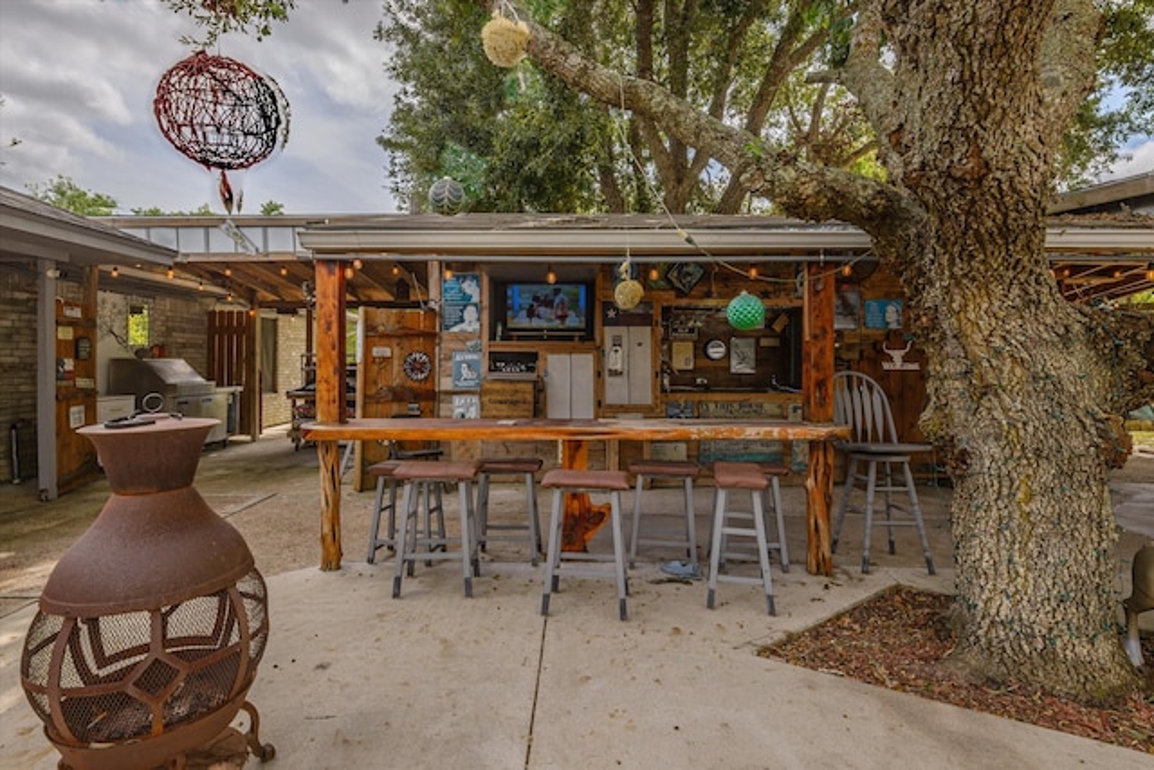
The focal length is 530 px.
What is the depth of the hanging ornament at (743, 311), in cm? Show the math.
Opposite edges: (725, 311), (766, 311)
True span ≈ 29.4 cm
Span in the image = 766 - 725 = 41 px
Distance from the camera = focal length × true span / span in the image = 530 × 29.4 / 41 = 380.0 cm
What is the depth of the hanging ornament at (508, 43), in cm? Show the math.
Opposite edges: (498, 9), (498, 67)
True span ≈ 29.7 cm
Span in the image = 67 - 9 = 58 px
Distance from the camera = focal length × true span / span in the image = 530 × 29.7 / 58 = 271.4 cm
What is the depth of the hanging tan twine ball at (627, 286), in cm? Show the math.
Opposite edges: (620, 263), (639, 305)
True span ≈ 31.7 cm
Span in the image = √((639 - 620)² + (305 - 263)²) = 46 px
Distance from the camera = focal length × true span / span in the image = 530 × 31.7 / 46 = 365.2 cm
